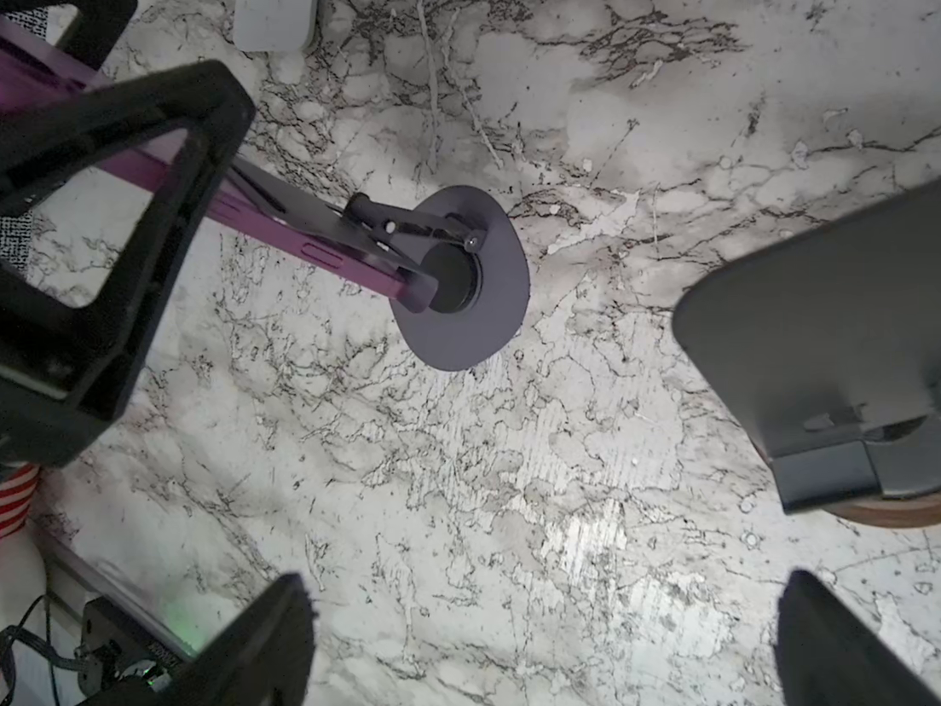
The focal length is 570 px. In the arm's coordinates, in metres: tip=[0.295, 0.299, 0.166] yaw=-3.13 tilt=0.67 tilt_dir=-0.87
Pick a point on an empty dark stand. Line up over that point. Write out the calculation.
Empty dark stand: at (915, 278)
Spot straight below the gripper: (716, 436)
Gap right in the image: about 0.055 m
Gap up in the image: about 0.052 m
Image right, in the arm's axes = (cos(yaw), sin(yaw)) = (cos(-3.13), sin(-3.13)) = (-1.000, -0.012)
Image up, in the arm's axes = (-sin(yaw), cos(yaw)) = (0.012, -1.000)
Move = gap right * image right + gap up * image up = 0.055 * (-1.000, -0.012) + 0.052 * (0.012, -1.000) = (-0.054, -0.053) m
Goal = tip + move = (0.295, 0.299) + (-0.054, -0.053) = (0.241, 0.246) m
Distance to move = sqrt((-0.054)^2 + (-0.053)^2) = 0.076 m
Lined up already (within 0.02 m)? 0.076 >= 0.02, so no
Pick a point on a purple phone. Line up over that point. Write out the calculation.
Purple phone: at (312, 248)
Spot straight below the gripper: (716, 436)
Gap right in the image: about -0.108 m
Gap up in the image: about 0.064 m
Image right, in the arm's axes = (cos(yaw), sin(yaw)) = (cos(-3.13), sin(-3.13)) = (-1.000, -0.012)
Image up, in the arm's axes = (-sin(yaw), cos(yaw)) = (0.012, -1.000)
Move = gap right * image right + gap up * image up = -0.108 * (-1.000, -0.012) + 0.064 * (0.012, -1.000) = (0.109, -0.063) m
Goal = tip + move = (0.295, 0.299) + (0.109, -0.063) = (0.404, 0.236) m
Distance to move = sqrt(0.109^2 + (-0.063)^2) = 0.126 m
Lined up already (within 0.02 m)? 0.126 >= 0.02, so no
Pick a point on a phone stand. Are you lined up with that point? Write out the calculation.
Phone stand: at (480, 333)
Spot straight below the gripper: (716, 436)
Gap right in the image: about -0.114 m
Gap up in the image: about 0.035 m
Image right, in the arm's axes = (cos(yaw), sin(yaw)) = (cos(-3.13), sin(-3.13)) = (-1.000, -0.012)
Image up, in the arm's axes = (-sin(yaw), cos(yaw)) = (0.012, -1.000)
Move = gap right * image right + gap up * image up = -0.114 * (-1.000, -0.012) + 0.035 * (0.012, -1.000) = (0.114, -0.034) m
Goal = tip + move = (0.295, 0.299) + (0.114, -0.034) = (0.409, 0.265) m
Distance to move = sqrt(0.114^2 + (-0.034)^2) = 0.119 m
Lined up (within 0.02 m)? 0.119 >= 0.02, so no
